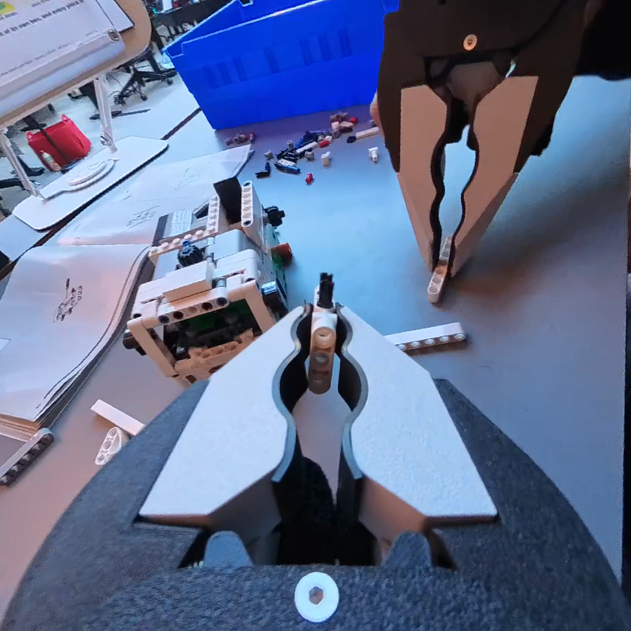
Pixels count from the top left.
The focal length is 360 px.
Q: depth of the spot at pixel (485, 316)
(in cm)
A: 20.3
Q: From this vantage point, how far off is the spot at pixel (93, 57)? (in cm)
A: 45.8
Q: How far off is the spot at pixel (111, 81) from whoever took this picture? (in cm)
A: 506.4
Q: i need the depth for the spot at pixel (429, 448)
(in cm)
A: 7.4
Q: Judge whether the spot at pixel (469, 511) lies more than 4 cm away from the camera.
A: yes
